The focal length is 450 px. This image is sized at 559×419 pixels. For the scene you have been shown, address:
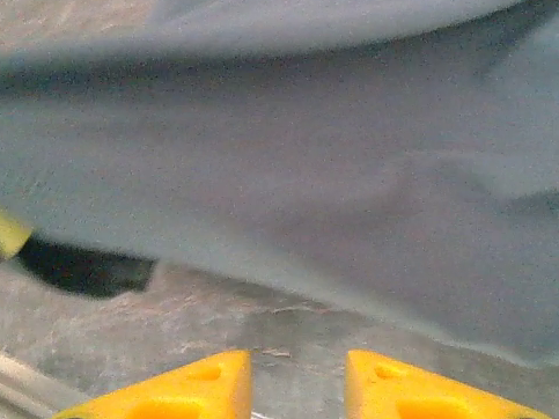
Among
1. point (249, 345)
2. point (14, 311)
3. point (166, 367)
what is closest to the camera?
point (249, 345)

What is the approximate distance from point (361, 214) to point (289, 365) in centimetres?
9.5

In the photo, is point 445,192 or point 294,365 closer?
point 445,192

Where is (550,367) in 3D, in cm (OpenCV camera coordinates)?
(12.0, 7.0, 19.6)

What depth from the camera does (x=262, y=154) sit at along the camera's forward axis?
0.792 feet

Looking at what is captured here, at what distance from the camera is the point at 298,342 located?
10.00 inches

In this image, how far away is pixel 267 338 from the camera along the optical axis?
26.3 centimetres

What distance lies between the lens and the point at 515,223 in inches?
8.05

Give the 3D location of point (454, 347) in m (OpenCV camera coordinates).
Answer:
(0.085, 0.067, 0.216)

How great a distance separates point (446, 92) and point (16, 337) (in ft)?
1.19

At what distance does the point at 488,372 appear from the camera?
20.7 cm

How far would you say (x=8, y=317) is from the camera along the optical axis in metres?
0.37

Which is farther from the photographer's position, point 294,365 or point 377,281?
point 294,365

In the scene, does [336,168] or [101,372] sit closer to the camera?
[336,168]

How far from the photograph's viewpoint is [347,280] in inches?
8.74

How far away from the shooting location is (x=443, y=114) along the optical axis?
0.23 meters

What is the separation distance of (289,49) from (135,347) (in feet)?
0.71

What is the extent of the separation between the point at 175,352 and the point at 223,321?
0.04m

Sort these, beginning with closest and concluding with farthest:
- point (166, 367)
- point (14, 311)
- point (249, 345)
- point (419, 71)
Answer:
point (419, 71) < point (249, 345) < point (166, 367) < point (14, 311)

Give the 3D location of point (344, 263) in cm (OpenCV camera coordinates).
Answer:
(3.2, 2.7, 22.4)

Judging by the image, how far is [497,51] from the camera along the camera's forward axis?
22.8 cm

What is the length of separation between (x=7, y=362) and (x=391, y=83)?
354 millimetres

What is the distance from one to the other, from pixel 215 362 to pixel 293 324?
0.18 metres
